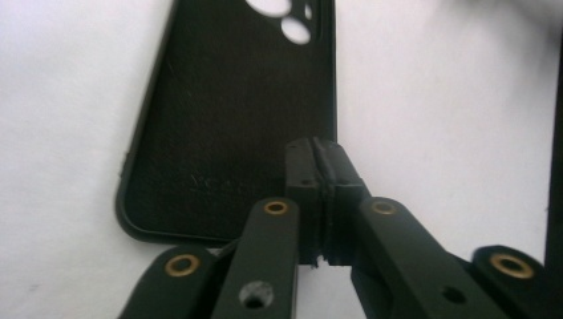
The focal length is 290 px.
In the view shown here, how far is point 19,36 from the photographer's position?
0.103 metres

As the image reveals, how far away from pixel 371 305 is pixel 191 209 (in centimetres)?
6.5

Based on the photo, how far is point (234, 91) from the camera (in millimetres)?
125

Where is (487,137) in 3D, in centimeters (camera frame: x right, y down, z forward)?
(13.5, -1.4, 18.5)

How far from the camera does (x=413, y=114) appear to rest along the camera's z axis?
0.166 metres

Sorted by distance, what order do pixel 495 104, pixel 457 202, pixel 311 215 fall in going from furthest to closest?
1. pixel 495 104
2. pixel 457 202
3. pixel 311 215

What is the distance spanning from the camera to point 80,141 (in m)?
0.099

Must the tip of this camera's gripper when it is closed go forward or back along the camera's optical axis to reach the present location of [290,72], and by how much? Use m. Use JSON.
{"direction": "forward", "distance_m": 0.027}

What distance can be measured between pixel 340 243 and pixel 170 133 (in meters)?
0.073

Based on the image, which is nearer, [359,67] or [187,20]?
[187,20]

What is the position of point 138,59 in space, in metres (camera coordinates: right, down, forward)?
(-0.058, -0.041, 0.117)

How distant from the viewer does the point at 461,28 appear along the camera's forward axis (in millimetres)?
224

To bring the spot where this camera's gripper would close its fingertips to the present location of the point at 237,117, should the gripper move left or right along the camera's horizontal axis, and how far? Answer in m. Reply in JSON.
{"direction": "left", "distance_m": 0.029}

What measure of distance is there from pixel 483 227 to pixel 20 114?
0.695 ft

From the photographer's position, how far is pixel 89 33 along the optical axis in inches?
4.46

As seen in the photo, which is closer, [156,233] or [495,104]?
[156,233]

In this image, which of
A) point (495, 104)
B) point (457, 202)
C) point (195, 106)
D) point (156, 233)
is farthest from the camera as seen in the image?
point (495, 104)

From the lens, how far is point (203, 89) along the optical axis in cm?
12.0

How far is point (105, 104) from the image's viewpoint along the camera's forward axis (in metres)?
0.106

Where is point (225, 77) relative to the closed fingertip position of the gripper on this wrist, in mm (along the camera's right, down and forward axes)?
(-35, -42, 13)

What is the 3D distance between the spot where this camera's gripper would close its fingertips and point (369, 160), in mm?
45

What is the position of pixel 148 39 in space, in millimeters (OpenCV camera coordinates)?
(-56, -51, 122)

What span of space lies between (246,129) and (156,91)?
0.126 feet

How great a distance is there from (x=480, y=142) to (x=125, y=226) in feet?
0.654

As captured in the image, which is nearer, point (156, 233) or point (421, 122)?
point (156, 233)

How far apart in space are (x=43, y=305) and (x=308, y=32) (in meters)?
0.158

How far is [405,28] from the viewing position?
196 mm
